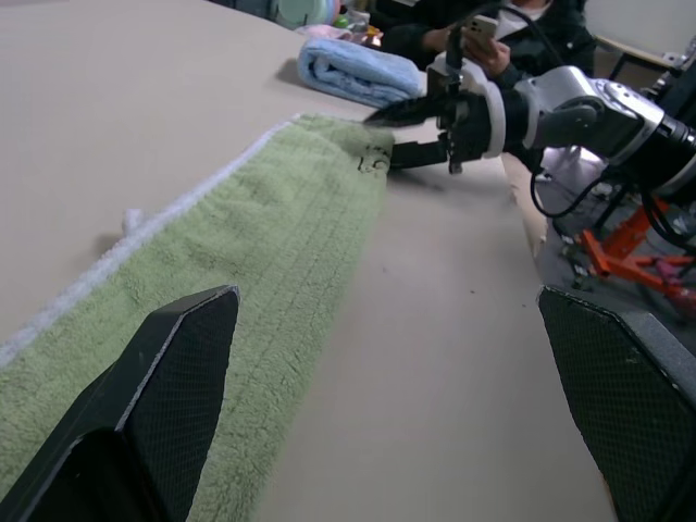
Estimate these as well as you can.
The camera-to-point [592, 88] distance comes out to 35.5 cm.
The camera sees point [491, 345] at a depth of 24.2 cm.
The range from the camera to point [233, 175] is 30.0 cm.
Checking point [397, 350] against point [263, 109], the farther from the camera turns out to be point [263, 109].
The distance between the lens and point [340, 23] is 138.8 cm.
